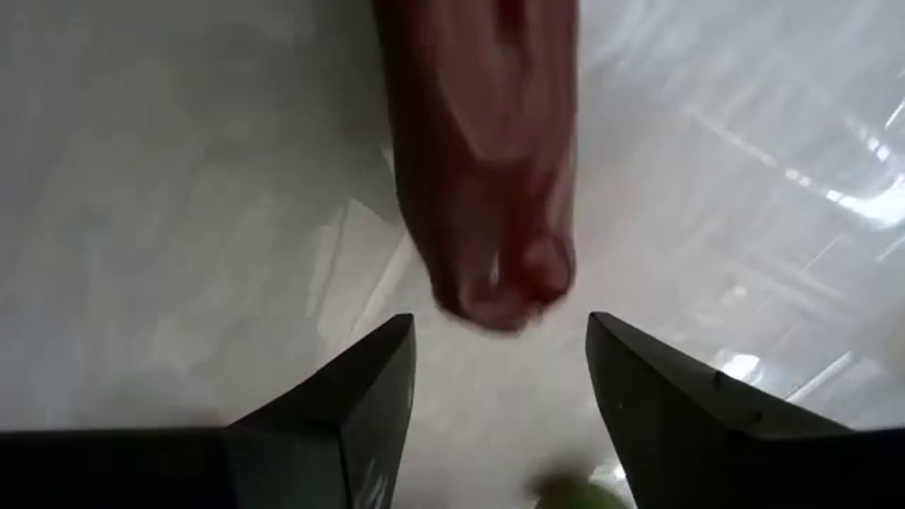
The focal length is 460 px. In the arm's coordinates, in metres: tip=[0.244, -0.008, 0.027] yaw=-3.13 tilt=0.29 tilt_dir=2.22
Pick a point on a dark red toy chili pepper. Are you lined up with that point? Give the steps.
Dark red toy chili pepper: at (478, 54)
Spot straight below the gripper: (497, 314)
Gap right in the picture ~ -0.006 m
Gap up in the picture ~ 0.060 m
Picture right, in the arm's axes = (cos(yaw), sin(yaw)) = (cos(-3.13), sin(-3.13)) = (-1.000, -0.012)
Picture up, in the arm's axes = (-sin(yaw), cos(yaw)) = (0.012, -1.000)
Move = gap right * picture right + gap up * picture up = -0.006 * (-1.000, -0.012) + 0.060 * (0.012, -1.000) = (0.007, -0.060) m
New position = tip + move = (0.244, -0.008) + (0.007, -0.060) = (0.251, -0.068) m
Distance to move = sqrt(0.007**2 + (-0.060)**2) = 0.060 m
Lined up (within 0.02 m)? 0.060 >= 0.02, so no
